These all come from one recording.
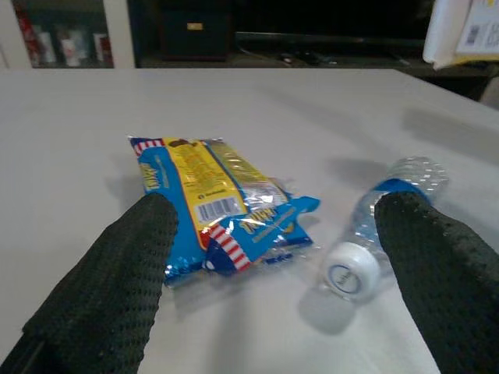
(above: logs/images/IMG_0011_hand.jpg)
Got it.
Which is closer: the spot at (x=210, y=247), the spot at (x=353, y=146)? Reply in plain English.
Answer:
The spot at (x=210, y=247) is the nearer one.
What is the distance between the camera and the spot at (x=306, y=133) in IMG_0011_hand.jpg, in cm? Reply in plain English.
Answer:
Around 42.9 centimetres.
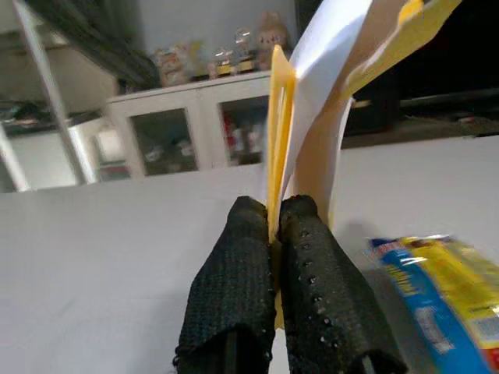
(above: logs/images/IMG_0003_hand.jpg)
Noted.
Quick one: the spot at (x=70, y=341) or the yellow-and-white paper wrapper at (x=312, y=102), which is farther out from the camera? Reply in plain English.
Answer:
Probably the spot at (x=70, y=341).
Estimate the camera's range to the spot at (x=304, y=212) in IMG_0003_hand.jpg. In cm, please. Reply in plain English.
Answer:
I'd estimate 8.6 centimetres.
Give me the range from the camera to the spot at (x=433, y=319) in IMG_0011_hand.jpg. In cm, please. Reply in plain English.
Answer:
Depth: 7.2 centimetres.
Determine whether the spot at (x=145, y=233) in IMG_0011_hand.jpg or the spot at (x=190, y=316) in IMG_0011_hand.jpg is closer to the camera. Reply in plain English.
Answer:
The spot at (x=145, y=233) in IMG_0011_hand.jpg is nearer the lens.
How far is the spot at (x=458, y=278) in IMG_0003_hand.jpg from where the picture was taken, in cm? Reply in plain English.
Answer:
Roughly 26.6 centimetres from the viewpoint.
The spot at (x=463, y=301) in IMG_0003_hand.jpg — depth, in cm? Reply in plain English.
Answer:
Maybe 24.3 centimetres.
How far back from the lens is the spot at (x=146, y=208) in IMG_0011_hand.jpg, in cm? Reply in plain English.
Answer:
8.6 centimetres.
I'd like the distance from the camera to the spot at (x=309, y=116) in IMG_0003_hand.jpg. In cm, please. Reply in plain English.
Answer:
Approximately 9.0 centimetres.
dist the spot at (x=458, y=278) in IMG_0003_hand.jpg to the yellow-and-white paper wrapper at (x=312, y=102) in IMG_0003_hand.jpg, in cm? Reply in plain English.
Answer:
Somewhere around 25.9 centimetres.
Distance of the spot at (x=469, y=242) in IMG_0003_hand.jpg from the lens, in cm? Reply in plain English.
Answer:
About 36.6 centimetres from the camera.
